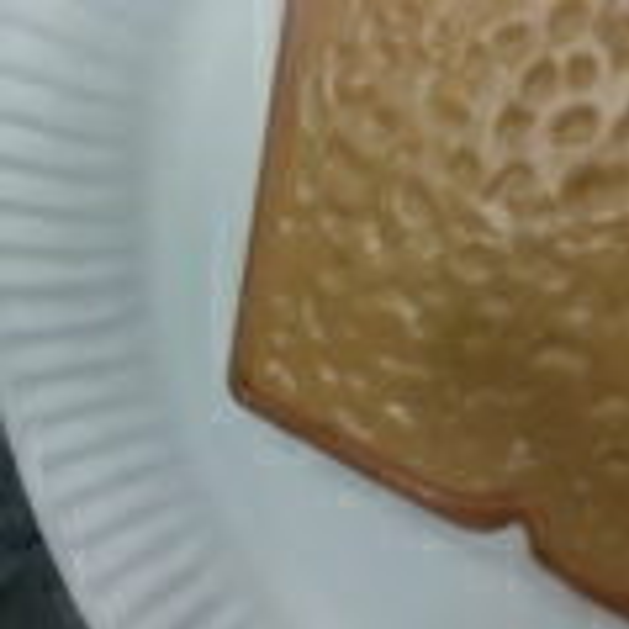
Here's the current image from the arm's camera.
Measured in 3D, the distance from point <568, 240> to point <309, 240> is 40mm.
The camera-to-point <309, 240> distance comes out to 121mm.
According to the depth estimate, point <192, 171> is 154mm from the camera.
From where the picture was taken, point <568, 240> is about 95mm away.
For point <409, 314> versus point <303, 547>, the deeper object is point <303, 547>.
